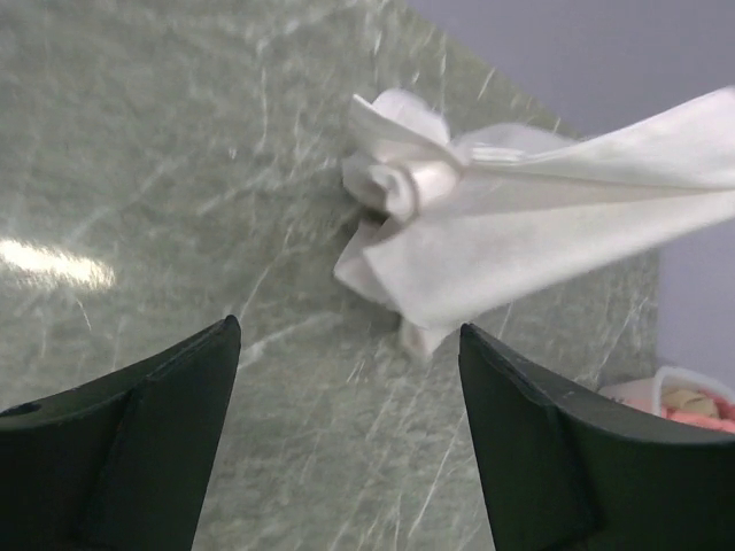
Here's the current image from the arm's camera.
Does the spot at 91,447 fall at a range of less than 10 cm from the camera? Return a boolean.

True

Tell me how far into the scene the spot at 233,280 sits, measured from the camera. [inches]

About 15.7 in.

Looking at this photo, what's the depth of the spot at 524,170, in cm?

About 24.7 cm.

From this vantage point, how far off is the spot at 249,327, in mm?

About 402 mm.

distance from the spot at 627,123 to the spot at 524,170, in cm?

About 56.6 cm.

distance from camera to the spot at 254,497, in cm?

About 39.0 cm.

